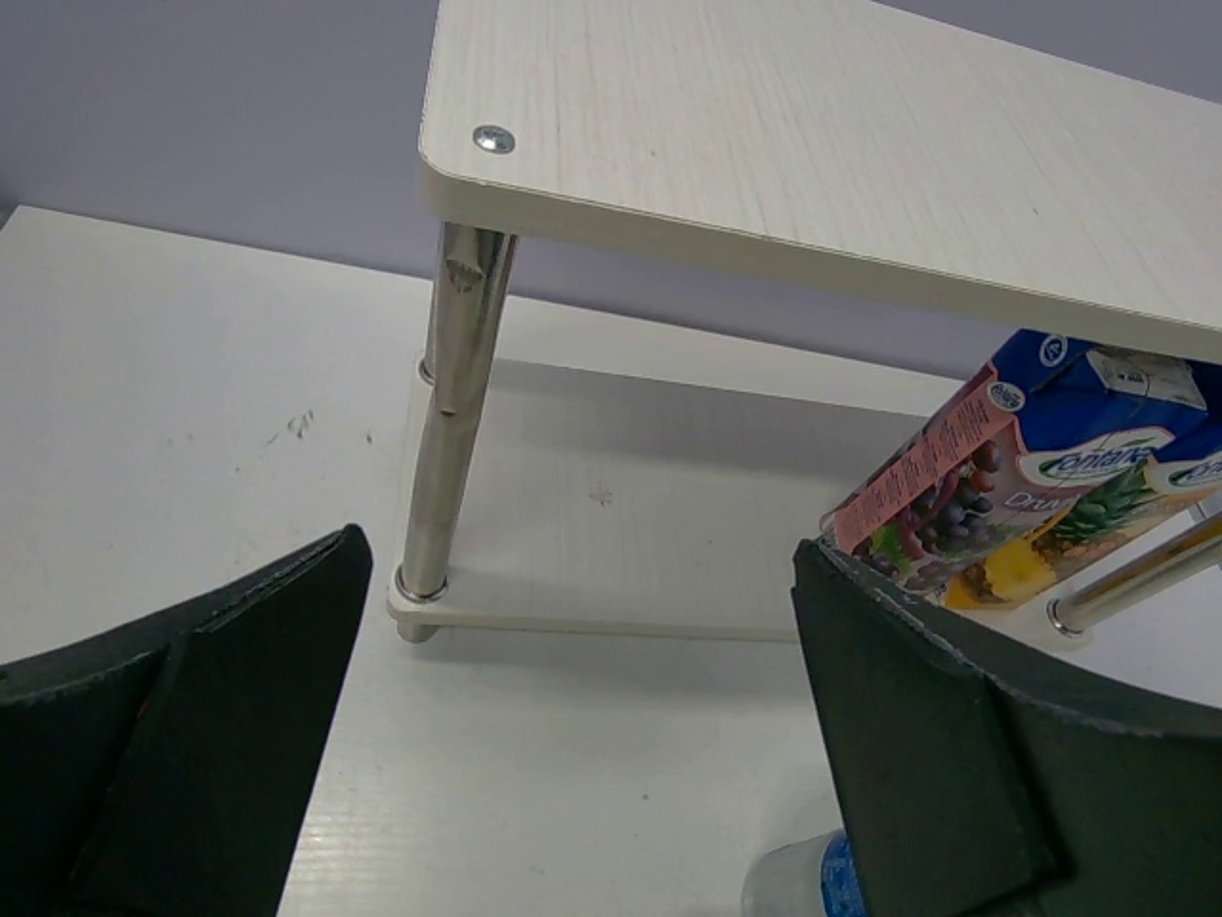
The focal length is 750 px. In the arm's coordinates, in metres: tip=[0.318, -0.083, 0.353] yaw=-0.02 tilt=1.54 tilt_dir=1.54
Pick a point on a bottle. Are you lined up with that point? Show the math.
Bottle: pixel (799, 879)
Where the gripper would land if lowered vertically: (424, 855)
Gap right in the image ≈ 0.190 m
Gap up in the image ≈ -0.011 m
Image right, in the arm's axes = (cos(yaw), sin(yaw)) = (cos(-0.02), sin(-0.02)) = (1.000, -0.020)
Image up, in the arm's axes = (-sin(yaw), cos(yaw)) = (0.020, 1.000)
Move = gap right * image right + gap up * image up = 0.190 * (1.000, -0.020) + (-0.011) * (0.020, 1.000) = (0.190, -0.015) m
New position = tip + move = (0.318, -0.083) + (0.190, -0.015) = (0.508, -0.098) m
Distance to move = sqrt(0.190^2 + (-0.015)^2) = 0.191 m
Lined up (within 0.02 m)? 0.191 >= 0.02, so no
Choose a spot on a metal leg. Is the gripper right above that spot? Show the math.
Metal leg: pixel (478, 256)
Where the gripper would land if lowered vertically: (424, 855)
Gap right in the image ≈ -0.030 m, after correcting for the viewing angle (in raw pixels, the point is right of the landing spot)
Gap up in the image ≈ 0.115 m
Image right, in the arm's axes = (cos(yaw), sin(yaw)) = (cos(-0.02), sin(-0.02)) = (1.000, -0.020)
Image up, in the arm's axes = (-sin(yaw), cos(yaw)) = (0.020, 1.000)
Move = gap right * image right + gap up * image up = -0.030 * (1.000, -0.020) + 0.115 * (0.020, 1.000) = (-0.028, 0.116) m
New position = tip + move = (0.318, -0.083) + (-0.028, 0.116) = (0.290, 0.033) m
Distance to move = sqrt((-0.028)^2 + 0.116^2) = 0.119 m
Lined up (within 0.02 m)? 0.119 >= 0.02, so no
